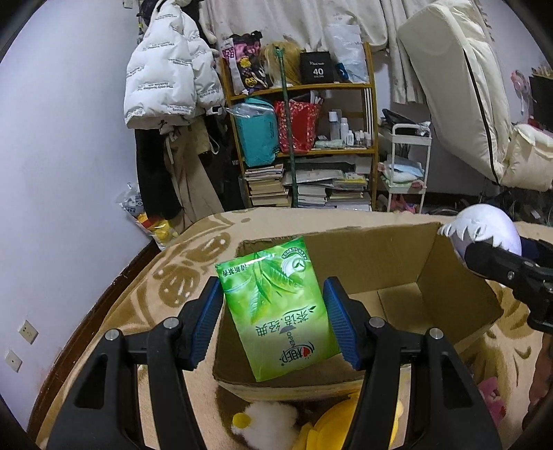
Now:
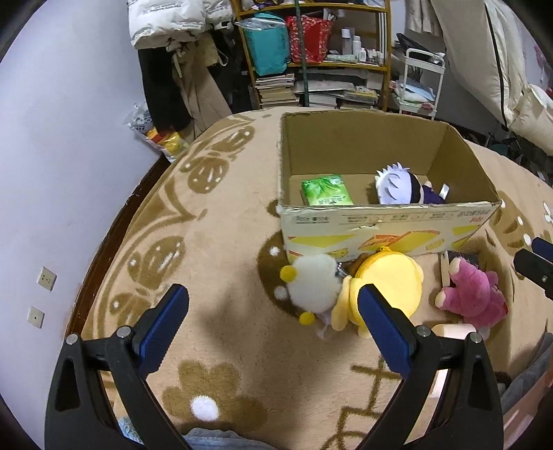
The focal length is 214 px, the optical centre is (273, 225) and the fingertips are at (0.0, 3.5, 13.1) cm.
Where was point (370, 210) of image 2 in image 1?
[317, 388]
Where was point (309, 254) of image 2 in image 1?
[265, 401]
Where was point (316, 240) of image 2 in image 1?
[267, 396]
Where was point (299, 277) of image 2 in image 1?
[253, 424]
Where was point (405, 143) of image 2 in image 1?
[388, 258]
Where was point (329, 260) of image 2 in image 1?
[287, 409]
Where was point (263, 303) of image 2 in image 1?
[220, 433]
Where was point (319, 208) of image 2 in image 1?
[254, 386]
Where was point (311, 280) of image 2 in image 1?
[267, 428]
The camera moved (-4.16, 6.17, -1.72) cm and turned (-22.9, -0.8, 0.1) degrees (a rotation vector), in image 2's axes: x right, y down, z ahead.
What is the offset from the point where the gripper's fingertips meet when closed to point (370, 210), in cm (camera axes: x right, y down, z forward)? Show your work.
In image 1: (317, 388)
Lens distortion: too large to triangulate
Estimated depth ≈ 14.5 cm
Right of the camera ≈ 7.1 cm
Down from the camera ≈ -1.1 cm
From the fingertips = (right, down, depth) - fingertips = (7.1, -1.1, 14.5) - (0.0, 3.5, 13.1) = (7.1, -4.6, 1.4) cm
Between the fingers? no
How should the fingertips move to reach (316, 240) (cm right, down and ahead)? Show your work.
In image 1: (267, 396)
Lens distortion: large, but it mostly cancels out here
With the camera's turn undone = (267, 396) rotated by (22.9, 0.8, -0.1) degrees = (271, 285)
Parallax in x = 271 - 316 = -45 px
Pixels from centre = 271 - 273 = -2 px
Depth = (focal length * move right - pixels from centre * move ahead) / parallax = (214 * (-4.16) - (-2) * (-1.72)) / (-45) = (-890.24 - 3.44) / (-45) = -893.68 / (-45) = 19.9 cm
Right of the camera = (x - centre x) * depth / focal length = (316 - 273) * 19.9 / 214 = 4.0 cm
Down from the camera = (y - centre y) * depth / focal length = (240 - 225) * 19.9 / 214 = 1.4 cm
From the fingertips = (right, down, depth) - fingertips = (4.0, 1.4, 19.9) - (0.0, 3.5, 13.1) = (4.0, -2.1, 6.8) cm
Between the fingers? no
